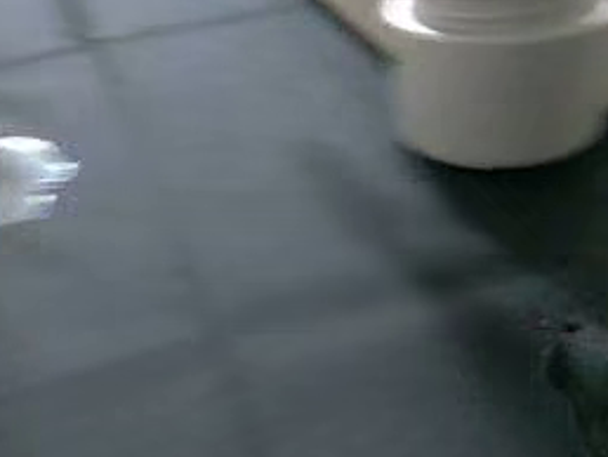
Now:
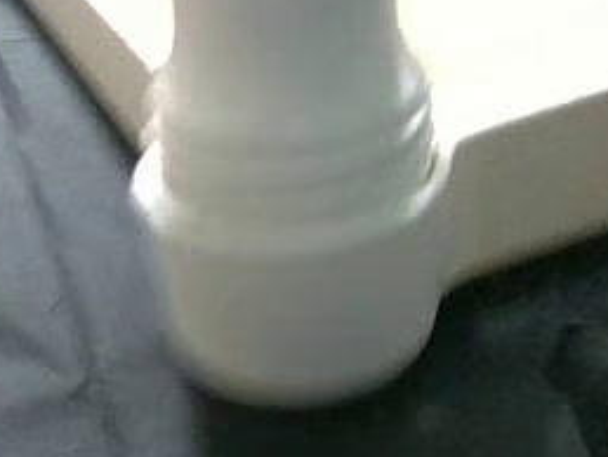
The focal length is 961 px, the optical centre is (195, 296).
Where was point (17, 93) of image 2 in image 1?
[128, 83]
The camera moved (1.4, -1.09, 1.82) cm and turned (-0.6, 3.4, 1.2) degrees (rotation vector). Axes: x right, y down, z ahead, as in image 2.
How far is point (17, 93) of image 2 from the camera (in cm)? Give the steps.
Match in image 1: (128, 83)
Lens distortion: small
Without the rotation = (128, 83) rotated by (0.6, -3.4, -1.2) degrees = (66, 73)
Disparity in x = 66 − 17 = 49 px
Pixels from centre = 66 − 195 = -129 px
Depth = (focal length × move right − pixels from centre × move ahead) ÷ disparity = (961 × 1.4 − (-129) × 1.82) ÷ 49 = (1345.4 − (-234.78)) ÷ 49 = 1580.18 ÷ 49 = 32.2 cm
